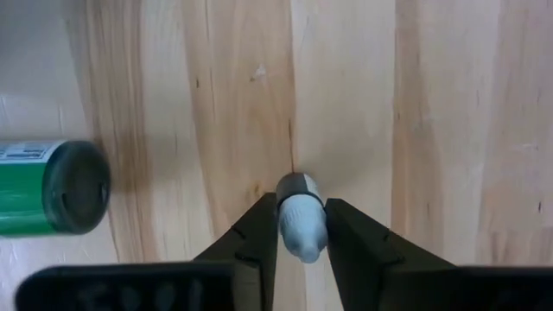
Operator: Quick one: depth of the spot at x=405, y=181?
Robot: around 139 mm
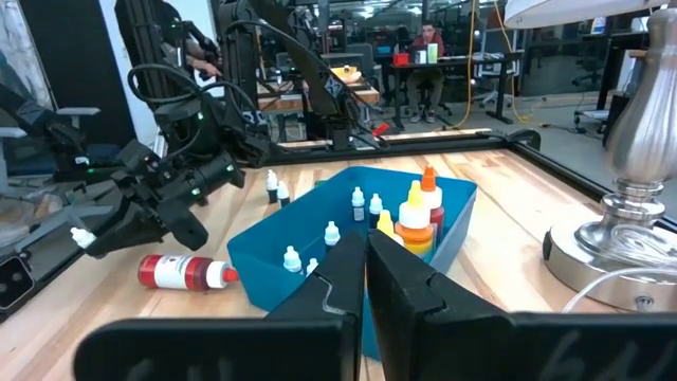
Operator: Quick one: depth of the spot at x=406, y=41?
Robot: around 3665 mm
